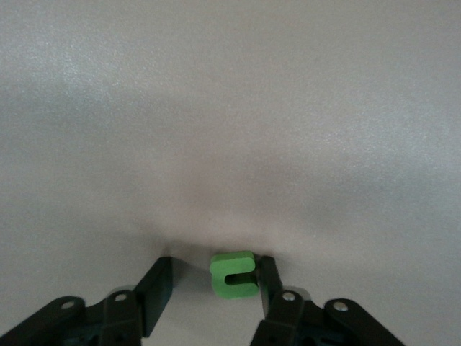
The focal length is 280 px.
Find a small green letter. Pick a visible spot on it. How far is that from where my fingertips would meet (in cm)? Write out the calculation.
Where the fingertips would meet: at (215, 281), depth ≈ 16.4 cm
Small green letter: at (233, 281), depth ≈ 14.7 cm
Forward = object depth − fingertip depth = 14.7 − 16.4 = -1.7 cm
Right of the fingertips ≈ 1.0 cm
Down from the fingertips ≈ -0.7 cm
Distance = √(forward² + right² + down²) = √((-1.7)² + 1.0² + (-0.7)²) = 2.1 cm
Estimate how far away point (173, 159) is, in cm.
14.3
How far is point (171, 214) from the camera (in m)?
0.147
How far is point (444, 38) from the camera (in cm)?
13.5
